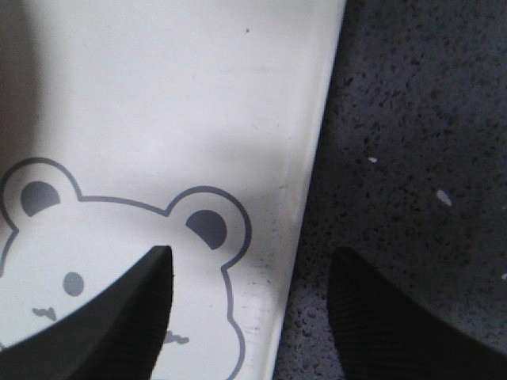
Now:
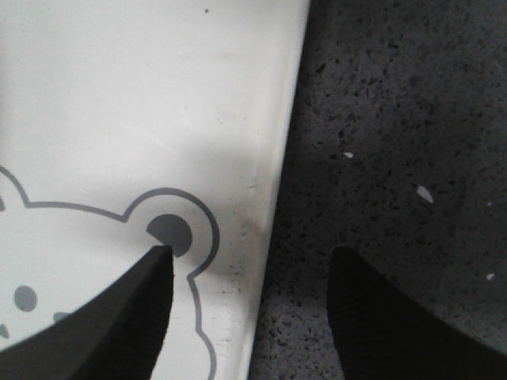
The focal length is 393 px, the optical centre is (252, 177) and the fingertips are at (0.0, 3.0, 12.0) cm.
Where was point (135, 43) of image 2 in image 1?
[182, 57]
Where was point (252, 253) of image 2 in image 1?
[282, 247]
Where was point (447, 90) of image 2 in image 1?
[465, 103]
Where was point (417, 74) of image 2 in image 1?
[438, 87]
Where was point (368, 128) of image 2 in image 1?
[391, 136]
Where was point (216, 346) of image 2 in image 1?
[245, 333]
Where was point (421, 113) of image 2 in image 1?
[440, 123]
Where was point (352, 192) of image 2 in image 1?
[375, 194]
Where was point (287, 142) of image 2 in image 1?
[317, 146]
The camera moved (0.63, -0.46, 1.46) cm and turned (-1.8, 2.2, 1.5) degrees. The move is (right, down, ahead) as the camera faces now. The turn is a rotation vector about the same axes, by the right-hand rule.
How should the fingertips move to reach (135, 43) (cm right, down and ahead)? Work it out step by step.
In image 1: (182, 57)
Lens distortion: small
With the camera's turn undone = (182, 57) rotated by (1.8, -2.2, -1.5) degrees = (162, 44)
Shift in x = 162 - 135 = 27 px
Pixels from centre = 162 - 252 = -90 px
Depth = (focal length * move right - pixels from centre * move ahead) / shift = (393 * 0.63 - (-90) * 1.46) / 27 = (247.59 - (-131.4)) / 27 = 378.99 / 27 = 14.0 cm
Right of the camera = (x - centre x) * depth / focal length = (135 - 252) * 14.0 / 393 = -4.2 cm
Down from the camera = (y - centre y) * depth / focal length = (43 - 177) * 14.0 / 393 = -4.8 cm
Offset = (right, down, depth) - fingertips = (-4.2, -4.8, 14.0) - (0.0, 3.0, 12.0) = (-4.2, -7.8, 2.0) cm
Between the fingers? no
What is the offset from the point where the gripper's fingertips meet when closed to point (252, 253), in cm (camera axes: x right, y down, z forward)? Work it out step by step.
In image 1: (282, 247)
Lens distortion: small
With the camera's turn undone = (282, 247) rotated by (1.8, -2.2, -1.5) degrees = (268, 234)
Shift in y = 234 - 253 = -19 px
Pixels from centre = 234 - 177 = 57 px
Depth = (focal length * move down - pixels from centre * move ahead) / shift = (393 * (-0.46) - 57 * 1.46) / (-19) = (-180.78 - 83.22) / (-19) = -264 / (-19) = 13.9 cm
Right of the camera = (x - centre x) * depth / focal length = (252 - 252) * 13.9 / 393 = 0.0 cm
Down from the camera = (y - centre y) * depth / focal length = (253 - 177) * 13.9 / 393 = 2.7 cm
Offset = (right, down, depth) - fingertips = (0.0, 2.7, 13.9) - (0.0, 3.0, 12.0) = (0.0, -0.3, 1.9) cm
Between the fingers? no
